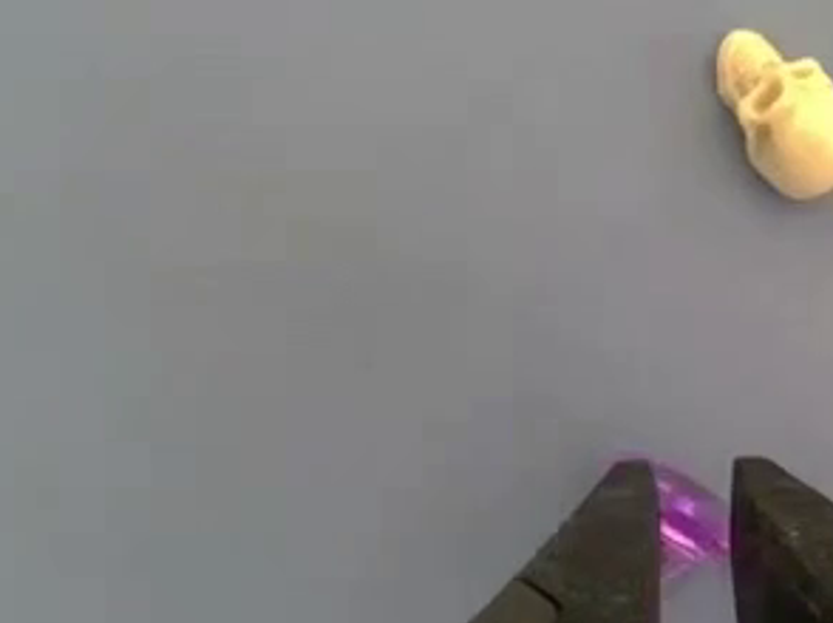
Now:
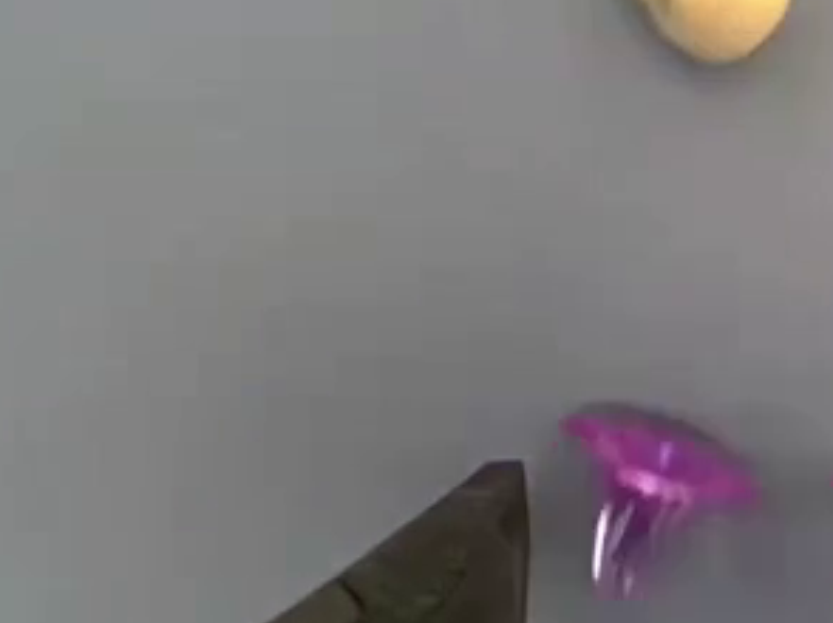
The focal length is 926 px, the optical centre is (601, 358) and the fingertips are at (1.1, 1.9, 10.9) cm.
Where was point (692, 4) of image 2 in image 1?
[786, 148]
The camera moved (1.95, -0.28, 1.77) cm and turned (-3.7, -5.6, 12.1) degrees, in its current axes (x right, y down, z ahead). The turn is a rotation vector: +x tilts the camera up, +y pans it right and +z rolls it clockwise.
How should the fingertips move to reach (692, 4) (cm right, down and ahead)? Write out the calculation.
In image 1: (786, 148)
Lens distortion: small
With the camera's turn undone = (786, 148) rotated by (3.7, 5.6, -12.1) degrees = (829, 33)
Disparity in x = 829 - 692 = 137 px
Pixels from centre = 829 - 601 = 228 px
Depth = (focal length × move right - pixels from centre × move ahead) / disparity = (926 × 1.95 - 228 × 1.77) / 137 = (1805.7 - 403.56) / 137 = 1402.14 / 137 = 10.2 cm
Right of the camera = (x - centre x) × depth / focal length = (692 - 601) × 10.2 / 926 = 1.0 cm
Down from the camera = (y - centre y) × depth / focal length = (4 - 358) × 10.2 / 926 = -3.9 cm
Offset = (right, down, depth) - fingertips = (1.0, -3.9, 10.2) - (1.1, 1.9, 10.9) = (-0.1, -5.8, -0.7) cm
Would closing now pinch that exact spot? no
